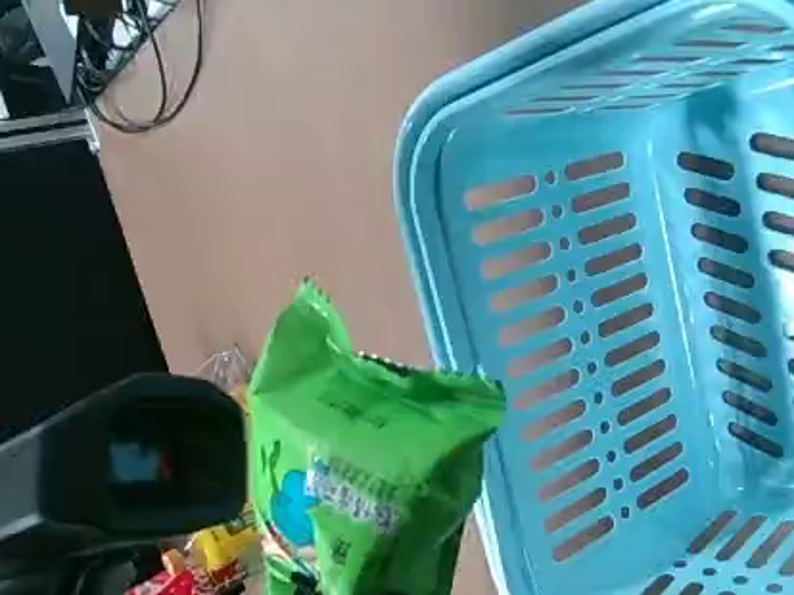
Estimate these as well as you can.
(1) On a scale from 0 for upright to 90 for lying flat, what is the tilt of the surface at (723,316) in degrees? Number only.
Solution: 88
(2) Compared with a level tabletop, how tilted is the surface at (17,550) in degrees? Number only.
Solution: 60
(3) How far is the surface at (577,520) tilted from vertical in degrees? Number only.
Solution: 5
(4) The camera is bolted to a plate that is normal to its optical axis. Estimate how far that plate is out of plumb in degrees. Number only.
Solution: 35
